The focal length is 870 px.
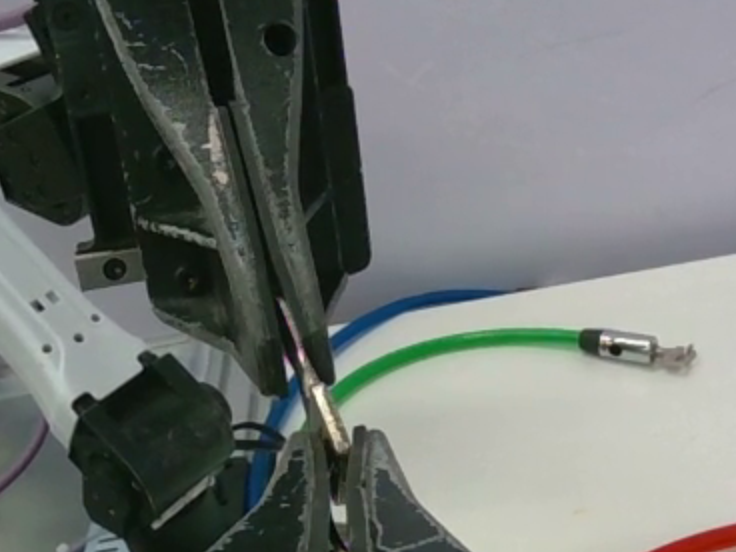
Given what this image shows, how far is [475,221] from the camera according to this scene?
79.8cm

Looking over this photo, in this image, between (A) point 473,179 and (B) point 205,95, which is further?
(A) point 473,179

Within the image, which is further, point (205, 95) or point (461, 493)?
point (461, 493)

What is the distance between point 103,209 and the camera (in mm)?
233

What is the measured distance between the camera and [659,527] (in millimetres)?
519

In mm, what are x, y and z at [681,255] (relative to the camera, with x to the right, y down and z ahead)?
(294, -19, 822)

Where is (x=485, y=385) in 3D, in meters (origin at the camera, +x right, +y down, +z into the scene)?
(0.091, 0.086, 0.677)

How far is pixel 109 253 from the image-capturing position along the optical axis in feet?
0.75

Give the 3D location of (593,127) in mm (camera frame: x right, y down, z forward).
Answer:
(193, -127, 760)

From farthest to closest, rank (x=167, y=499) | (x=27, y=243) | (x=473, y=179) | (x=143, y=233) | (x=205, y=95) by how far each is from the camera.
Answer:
(x=473, y=179) → (x=27, y=243) → (x=167, y=499) → (x=143, y=233) → (x=205, y=95)

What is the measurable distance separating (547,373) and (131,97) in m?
0.52

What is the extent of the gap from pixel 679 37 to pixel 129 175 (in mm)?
624

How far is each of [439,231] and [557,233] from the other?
0.11 m

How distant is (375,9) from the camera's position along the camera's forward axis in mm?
707

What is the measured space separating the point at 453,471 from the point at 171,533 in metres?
0.20

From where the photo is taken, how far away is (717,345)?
2.198ft

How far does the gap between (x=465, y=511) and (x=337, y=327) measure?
0.28 metres

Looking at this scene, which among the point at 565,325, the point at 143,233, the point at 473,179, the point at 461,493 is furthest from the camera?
the point at 473,179

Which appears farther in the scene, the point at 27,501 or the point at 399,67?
the point at 399,67

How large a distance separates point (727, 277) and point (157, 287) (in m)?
0.64

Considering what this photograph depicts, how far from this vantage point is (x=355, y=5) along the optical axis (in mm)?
706

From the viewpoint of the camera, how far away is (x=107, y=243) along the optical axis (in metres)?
0.23

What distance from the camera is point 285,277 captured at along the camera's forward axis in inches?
6.54
